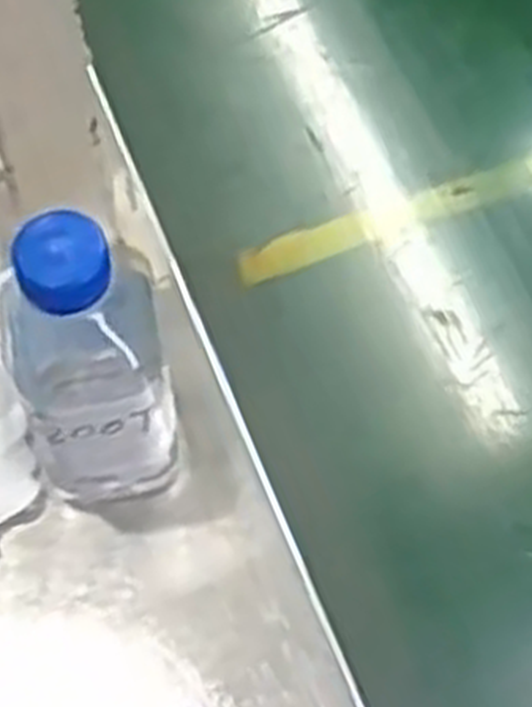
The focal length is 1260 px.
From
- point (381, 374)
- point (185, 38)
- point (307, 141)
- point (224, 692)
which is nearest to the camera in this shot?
point (224, 692)

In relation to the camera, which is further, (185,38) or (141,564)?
(185,38)

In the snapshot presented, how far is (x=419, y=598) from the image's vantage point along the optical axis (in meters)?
0.54

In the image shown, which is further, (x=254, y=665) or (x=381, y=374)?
(x=381, y=374)

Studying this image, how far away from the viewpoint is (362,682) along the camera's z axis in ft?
1.73

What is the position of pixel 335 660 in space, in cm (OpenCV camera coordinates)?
(2.8, 12.2, 51.4)

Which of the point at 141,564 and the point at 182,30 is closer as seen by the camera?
the point at 141,564

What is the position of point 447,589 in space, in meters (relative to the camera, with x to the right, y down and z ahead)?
(0.078, 0.101, 0.547)

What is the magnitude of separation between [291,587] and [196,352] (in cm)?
11.0

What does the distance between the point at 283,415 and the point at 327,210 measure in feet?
0.39

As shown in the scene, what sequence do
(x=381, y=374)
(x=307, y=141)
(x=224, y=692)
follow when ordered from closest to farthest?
1. (x=224, y=692)
2. (x=381, y=374)
3. (x=307, y=141)

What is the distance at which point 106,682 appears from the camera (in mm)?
520

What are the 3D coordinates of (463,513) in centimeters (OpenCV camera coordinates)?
(8.7, 7.0, 56.2)

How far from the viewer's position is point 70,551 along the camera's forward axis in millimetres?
531

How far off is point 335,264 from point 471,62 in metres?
0.16

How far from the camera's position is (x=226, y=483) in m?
0.55

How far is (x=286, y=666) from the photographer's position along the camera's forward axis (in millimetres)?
515

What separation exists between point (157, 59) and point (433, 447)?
11.86 inches

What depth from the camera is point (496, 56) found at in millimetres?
696

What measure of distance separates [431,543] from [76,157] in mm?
226

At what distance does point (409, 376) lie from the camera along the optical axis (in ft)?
1.96

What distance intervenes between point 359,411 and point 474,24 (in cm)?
26.2

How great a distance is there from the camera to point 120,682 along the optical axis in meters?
0.52
